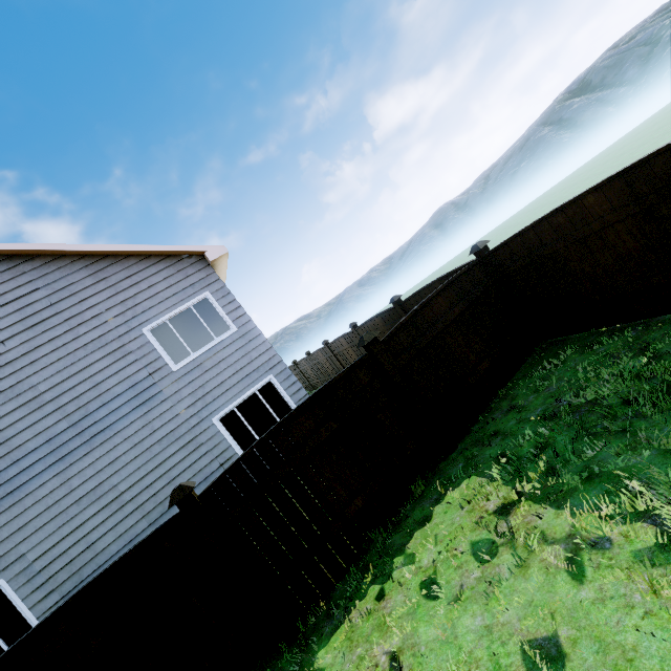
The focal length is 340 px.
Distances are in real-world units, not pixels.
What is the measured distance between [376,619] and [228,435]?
21.3ft

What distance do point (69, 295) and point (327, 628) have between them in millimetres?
9186

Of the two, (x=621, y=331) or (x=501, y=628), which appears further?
(x=621, y=331)

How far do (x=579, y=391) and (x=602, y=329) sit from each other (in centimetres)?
164

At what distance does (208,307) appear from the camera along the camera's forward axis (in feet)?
31.5

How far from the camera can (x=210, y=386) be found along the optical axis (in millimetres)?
9133

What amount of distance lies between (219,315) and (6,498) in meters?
6.10

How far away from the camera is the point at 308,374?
1972 cm

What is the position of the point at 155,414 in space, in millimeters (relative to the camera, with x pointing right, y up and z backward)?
(-4585, -2018, -8555)

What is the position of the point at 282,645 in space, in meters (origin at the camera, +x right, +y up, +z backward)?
(-0.62, -3.62, -3.92)

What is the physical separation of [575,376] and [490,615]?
3.42m

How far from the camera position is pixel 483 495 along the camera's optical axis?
396cm

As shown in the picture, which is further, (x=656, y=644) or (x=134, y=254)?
(x=134, y=254)

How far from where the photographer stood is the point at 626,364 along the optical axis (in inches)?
170

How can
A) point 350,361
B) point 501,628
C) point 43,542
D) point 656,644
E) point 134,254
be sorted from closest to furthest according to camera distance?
point 656,644 < point 501,628 < point 43,542 < point 134,254 < point 350,361

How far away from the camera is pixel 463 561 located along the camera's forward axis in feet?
11.0

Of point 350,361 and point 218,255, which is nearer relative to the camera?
point 218,255

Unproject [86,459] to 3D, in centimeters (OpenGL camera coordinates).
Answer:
(-586, -292, -789)

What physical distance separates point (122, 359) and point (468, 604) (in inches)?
349

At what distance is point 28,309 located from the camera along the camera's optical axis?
8.11 meters

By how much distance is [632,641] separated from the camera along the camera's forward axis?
82.2 inches

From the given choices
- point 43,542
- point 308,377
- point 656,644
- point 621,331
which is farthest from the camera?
point 308,377

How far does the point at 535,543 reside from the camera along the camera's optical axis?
297 cm
